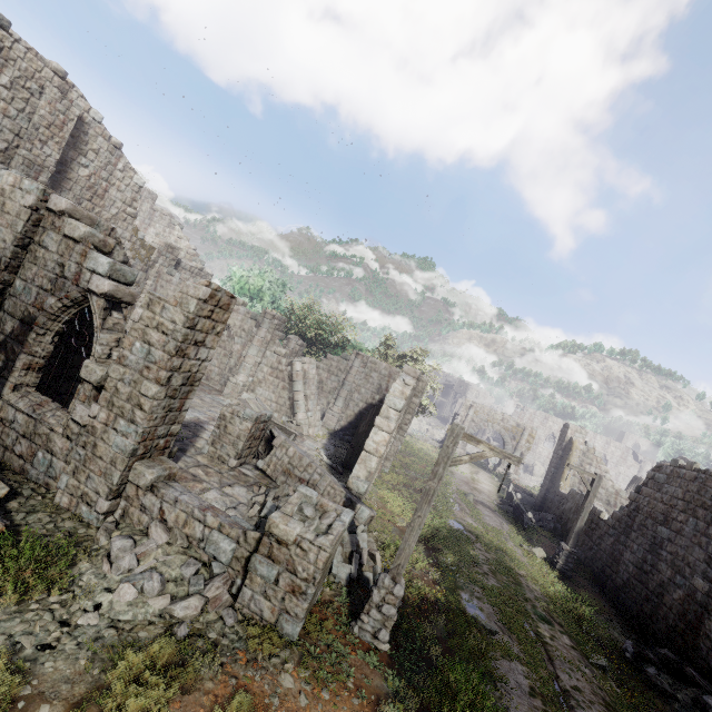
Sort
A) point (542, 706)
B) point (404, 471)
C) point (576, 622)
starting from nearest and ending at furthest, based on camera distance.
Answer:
point (542, 706)
point (576, 622)
point (404, 471)

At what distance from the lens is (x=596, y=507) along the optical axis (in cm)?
1955

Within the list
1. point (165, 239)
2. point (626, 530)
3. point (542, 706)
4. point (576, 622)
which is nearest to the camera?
point (542, 706)

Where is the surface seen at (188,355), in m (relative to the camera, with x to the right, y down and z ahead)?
(-3.78, -0.01, 8.04)

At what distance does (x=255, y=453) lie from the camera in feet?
46.0

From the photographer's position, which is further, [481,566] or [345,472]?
[345,472]

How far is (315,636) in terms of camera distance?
22.1 feet

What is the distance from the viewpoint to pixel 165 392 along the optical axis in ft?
25.6

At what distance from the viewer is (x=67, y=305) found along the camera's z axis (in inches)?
347

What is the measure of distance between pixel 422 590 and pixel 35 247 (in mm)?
13519

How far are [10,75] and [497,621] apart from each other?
2690 centimetres

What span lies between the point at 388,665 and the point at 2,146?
2367 cm

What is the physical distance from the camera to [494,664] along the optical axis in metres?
8.10

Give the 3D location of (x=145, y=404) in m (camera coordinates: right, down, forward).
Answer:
(-4.51, 1.03, 7.61)

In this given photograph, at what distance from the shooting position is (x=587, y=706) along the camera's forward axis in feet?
26.4

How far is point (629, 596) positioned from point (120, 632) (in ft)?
60.6

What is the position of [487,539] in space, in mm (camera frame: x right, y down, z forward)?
(5983, 8305, 16156)

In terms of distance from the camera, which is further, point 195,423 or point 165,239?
point 165,239

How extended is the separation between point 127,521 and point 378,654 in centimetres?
596

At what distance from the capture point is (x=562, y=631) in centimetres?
1083

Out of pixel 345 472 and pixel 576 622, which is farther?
pixel 345 472

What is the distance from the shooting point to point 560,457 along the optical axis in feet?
89.4

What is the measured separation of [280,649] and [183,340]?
243 inches
